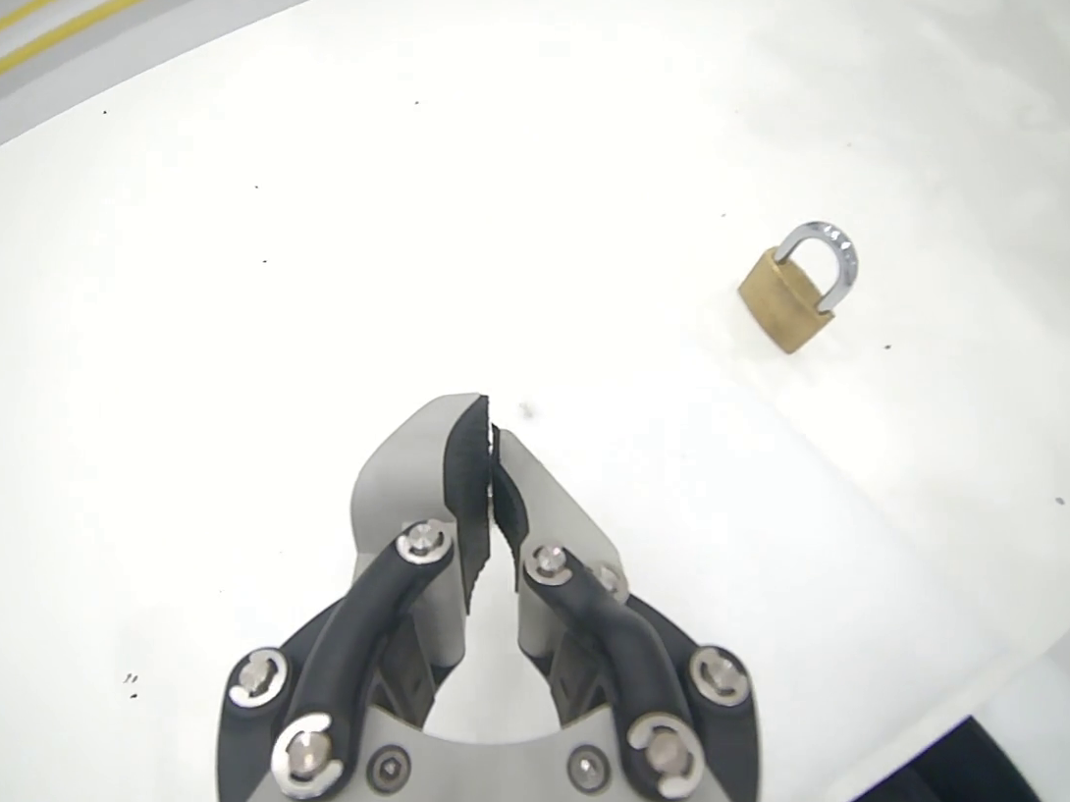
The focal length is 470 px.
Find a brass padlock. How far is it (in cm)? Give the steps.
Location: (776, 292)
Edges: (759, 324), (847, 236)
Size in pixels = sqrt((847 - 759)^2 + (324 - 236)^2) = 124 px
Real size ≈ 5.8 cm
Distance from the camera = focal length * real size / size in pixels = 470 * 5.8 / 124 = 22.0 cm
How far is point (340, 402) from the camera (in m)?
0.244
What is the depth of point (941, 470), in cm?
21.8
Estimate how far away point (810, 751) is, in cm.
18.7
